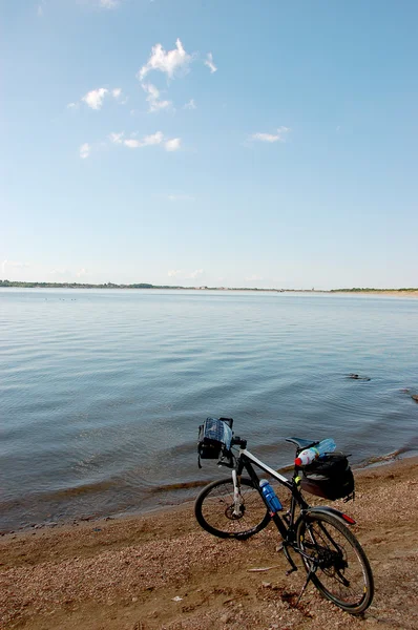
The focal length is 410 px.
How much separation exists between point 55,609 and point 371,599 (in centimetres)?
331

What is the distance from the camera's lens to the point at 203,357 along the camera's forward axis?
22984mm

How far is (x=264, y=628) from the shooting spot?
391cm

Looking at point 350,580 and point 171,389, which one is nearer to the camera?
point 350,580

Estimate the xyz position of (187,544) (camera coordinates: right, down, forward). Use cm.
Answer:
(-30, 321, 571)

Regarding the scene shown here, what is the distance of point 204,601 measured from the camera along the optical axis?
4434mm

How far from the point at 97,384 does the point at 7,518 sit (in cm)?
966

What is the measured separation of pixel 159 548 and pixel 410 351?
1028 inches

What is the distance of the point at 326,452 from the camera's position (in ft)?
14.8

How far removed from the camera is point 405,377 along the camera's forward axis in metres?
19.2

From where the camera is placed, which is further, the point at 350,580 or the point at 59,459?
the point at 59,459

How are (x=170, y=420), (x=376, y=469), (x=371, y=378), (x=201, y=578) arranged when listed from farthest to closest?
1. (x=371, y=378)
2. (x=170, y=420)
3. (x=376, y=469)
4. (x=201, y=578)

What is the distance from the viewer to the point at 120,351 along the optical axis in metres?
25.0

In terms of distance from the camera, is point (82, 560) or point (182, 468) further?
point (182, 468)

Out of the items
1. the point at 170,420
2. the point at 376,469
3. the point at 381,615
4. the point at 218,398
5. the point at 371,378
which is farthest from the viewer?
the point at 371,378

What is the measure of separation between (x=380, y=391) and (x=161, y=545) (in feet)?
43.1

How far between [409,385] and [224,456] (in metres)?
15.0

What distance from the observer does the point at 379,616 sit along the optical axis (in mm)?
4004

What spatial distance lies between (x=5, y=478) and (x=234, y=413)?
6794 millimetres

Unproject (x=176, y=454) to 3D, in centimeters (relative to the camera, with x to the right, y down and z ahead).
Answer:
(-77, 334, 980)

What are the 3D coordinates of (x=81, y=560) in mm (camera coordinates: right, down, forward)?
(-1709, 3284, 5465)

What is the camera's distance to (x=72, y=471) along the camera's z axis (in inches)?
346

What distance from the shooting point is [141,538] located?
6078mm
